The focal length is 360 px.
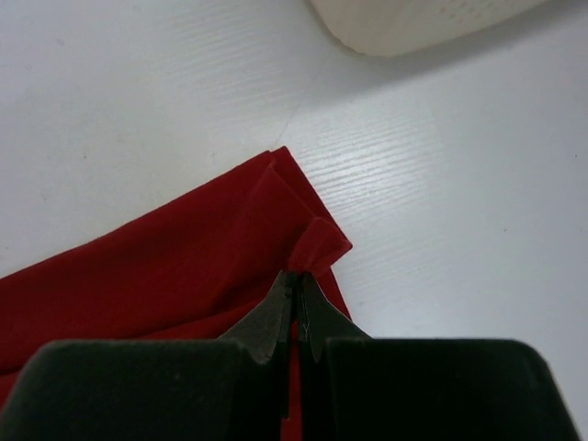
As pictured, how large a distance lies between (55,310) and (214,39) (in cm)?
18.4

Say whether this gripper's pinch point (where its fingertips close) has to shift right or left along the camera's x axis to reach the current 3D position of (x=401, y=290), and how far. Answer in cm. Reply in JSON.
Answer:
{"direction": "right", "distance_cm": 6.7}

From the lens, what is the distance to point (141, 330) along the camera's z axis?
207 millimetres

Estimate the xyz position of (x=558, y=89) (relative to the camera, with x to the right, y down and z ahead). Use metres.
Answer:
(0.168, -0.086, 0.231)

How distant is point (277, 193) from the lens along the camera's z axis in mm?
207

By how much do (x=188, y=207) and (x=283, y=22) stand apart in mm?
126

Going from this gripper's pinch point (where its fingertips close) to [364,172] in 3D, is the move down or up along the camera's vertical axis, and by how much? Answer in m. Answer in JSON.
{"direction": "up", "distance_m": 0.055}

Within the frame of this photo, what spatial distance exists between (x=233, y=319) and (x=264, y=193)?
0.242 feet

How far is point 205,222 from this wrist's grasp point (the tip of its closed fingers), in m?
0.084

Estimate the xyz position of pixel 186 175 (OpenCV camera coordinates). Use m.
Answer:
(-0.068, -0.029, 0.218)

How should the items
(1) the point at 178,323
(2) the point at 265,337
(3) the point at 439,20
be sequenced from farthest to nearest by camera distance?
(1) the point at 178,323, (3) the point at 439,20, (2) the point at 265,337

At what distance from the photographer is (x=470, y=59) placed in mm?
227

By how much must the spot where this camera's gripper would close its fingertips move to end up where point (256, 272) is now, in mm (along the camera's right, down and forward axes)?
(-22, 5, 58)

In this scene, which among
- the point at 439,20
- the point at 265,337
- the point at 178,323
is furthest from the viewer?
the point at 178,323

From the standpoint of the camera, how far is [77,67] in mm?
212

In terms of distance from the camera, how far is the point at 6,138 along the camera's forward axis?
211 mm

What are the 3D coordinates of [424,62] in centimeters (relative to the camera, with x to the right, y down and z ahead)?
(7.9, -10.1, 22.5)

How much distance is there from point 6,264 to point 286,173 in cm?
17.5

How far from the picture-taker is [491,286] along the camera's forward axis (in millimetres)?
231

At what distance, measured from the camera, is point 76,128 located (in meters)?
0.213

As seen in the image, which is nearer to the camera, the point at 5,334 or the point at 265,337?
the point at 265,337

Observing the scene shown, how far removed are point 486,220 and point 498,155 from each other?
42 mm

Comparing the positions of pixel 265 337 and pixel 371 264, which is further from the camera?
pixel 371 264

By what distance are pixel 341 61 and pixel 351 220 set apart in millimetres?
98

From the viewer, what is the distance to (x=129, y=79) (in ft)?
0.704

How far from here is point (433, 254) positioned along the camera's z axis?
22.8 cm
